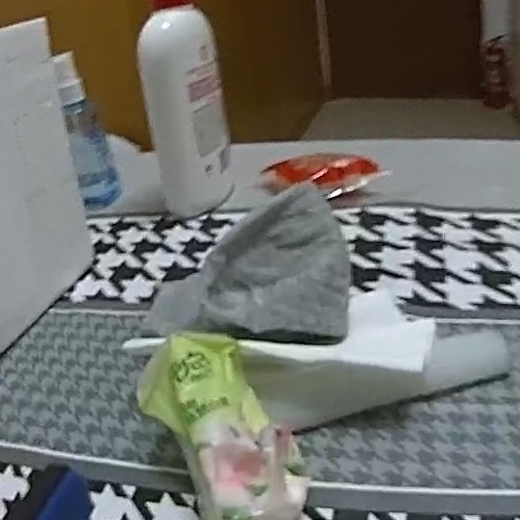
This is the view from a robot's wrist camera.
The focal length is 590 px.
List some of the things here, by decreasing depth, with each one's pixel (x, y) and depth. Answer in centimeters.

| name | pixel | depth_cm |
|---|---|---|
| red fire extinguisher | [496, 94] | 335.0 |
| clear blue bottle | [99, 184] | 45.1 |
| red snack packet | [335, 174] | 39.3 |
| gray cloth | [282, 273] | 24.8 |
| white paper roll | [299, 398] | 22.0 |

